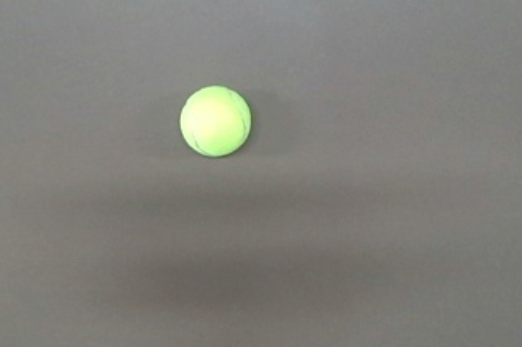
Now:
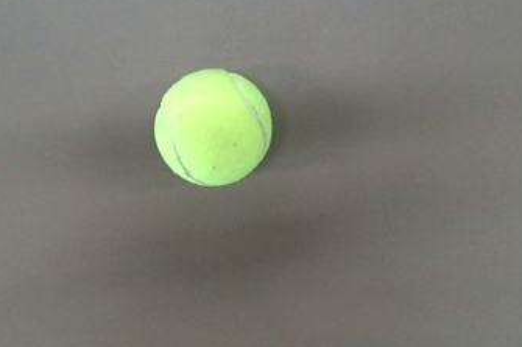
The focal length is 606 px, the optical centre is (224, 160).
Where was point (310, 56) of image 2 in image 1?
[278, 84]
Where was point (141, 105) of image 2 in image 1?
[169, 103]
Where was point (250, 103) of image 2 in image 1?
[239, 108]
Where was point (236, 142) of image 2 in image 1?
[229, 131]
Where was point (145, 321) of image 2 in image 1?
[161, 245]
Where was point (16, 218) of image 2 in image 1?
[87, 169]
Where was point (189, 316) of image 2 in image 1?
[190, 244]
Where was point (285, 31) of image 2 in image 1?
[264, 68]
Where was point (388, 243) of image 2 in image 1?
[320, 206]
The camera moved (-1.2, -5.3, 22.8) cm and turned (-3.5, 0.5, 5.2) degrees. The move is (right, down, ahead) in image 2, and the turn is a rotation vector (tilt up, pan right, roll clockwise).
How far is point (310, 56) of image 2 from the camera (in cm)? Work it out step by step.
Match in image 1: (278, 84)
Lens distortion: small
Corrected for the turn = (278, 84) rotated by (3.5, -0.5, -5.2) degrees = (264, 42)
Disparity in x = 264 - 310 = -46 px
Pixels from centre = 264 - 224 = 40 px
Depth = (focal length · move right - pixels from centre · move ahead) / disparity = (606 · (-1.2) - 40 · 22.8) / (-46) = (-727.2 - 912) / (-46) = -1639.2 / (-46) = 35.6 cm
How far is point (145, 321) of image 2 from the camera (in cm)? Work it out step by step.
Match in image 1: (161, 245)
Lens distortion: small
Corrected for the turn = (161, 245) rotated by (3.5, -0.5, -5.2) degrees = (162, 213)
Disparity in y = 213 - 321 = -108 px
Pixels from centre = 213 - 160 = 53 px
Depth = (focal length · move down - pixels from centre · move ahead) / disparity = (606 · (-5.3) - 53 · 22.8) / (-108) = (-3211.8 - 1208.4) / (-108) = -4420.2 / (-108) = 40.9 cm
